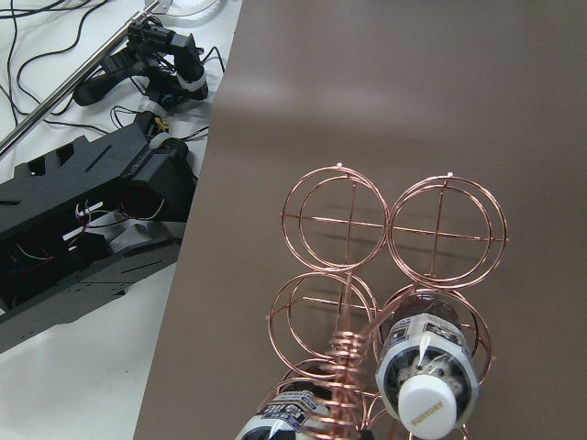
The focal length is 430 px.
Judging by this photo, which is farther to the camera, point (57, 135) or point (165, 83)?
point (57, 135)

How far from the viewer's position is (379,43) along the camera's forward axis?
49.8 cm

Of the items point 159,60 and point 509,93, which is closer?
point 509,93

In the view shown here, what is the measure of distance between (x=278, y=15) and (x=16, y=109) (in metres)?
0.49

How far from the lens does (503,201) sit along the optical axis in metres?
0.45

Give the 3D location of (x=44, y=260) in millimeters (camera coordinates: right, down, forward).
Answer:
(-325, 50, 555)

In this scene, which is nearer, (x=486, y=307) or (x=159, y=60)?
(x=486, y=307)

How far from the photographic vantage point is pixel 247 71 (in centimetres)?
52.7

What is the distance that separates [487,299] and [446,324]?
15.9 centimetres

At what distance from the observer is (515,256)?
0.44 meters

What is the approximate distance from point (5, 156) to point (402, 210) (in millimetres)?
644

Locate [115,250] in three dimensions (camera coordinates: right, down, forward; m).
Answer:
(-0.254, 0.040, 0.606)

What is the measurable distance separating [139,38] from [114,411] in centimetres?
51.2

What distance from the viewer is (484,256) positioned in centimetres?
43.8

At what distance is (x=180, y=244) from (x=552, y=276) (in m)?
0.41

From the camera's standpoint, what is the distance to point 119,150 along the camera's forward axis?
0.53 m

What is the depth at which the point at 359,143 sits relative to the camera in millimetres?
485

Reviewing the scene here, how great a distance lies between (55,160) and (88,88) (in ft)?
0.55

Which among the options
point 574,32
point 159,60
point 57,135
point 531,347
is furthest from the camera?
point 57,135

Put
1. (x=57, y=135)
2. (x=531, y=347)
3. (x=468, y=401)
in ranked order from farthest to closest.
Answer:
1. (x=57, y=135)
2. (x=531, y=347)
3. (x=468, y=401)

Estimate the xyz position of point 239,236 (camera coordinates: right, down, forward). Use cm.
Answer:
(-6.3, 1.7, 49.7)

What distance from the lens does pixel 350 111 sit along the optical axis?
49.3cm

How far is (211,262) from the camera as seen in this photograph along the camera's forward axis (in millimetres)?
498
